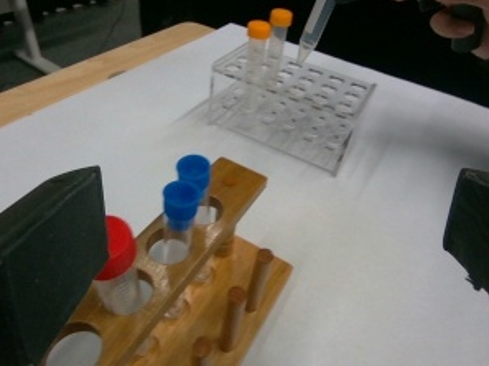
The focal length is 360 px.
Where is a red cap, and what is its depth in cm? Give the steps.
Pixel: (122, 241)
Edges: (114, 277), (123, 222)
Span in the image = √((123 - 114)² + (277 - 222)²) = 56 px
Real span ≈ 1.9 cm
Depth = focal length · real span / span in the image = 360 · 1.9 / 56 = 12.2 cm
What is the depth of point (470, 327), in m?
0.254
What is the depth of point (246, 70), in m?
0.357
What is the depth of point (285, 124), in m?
0.363
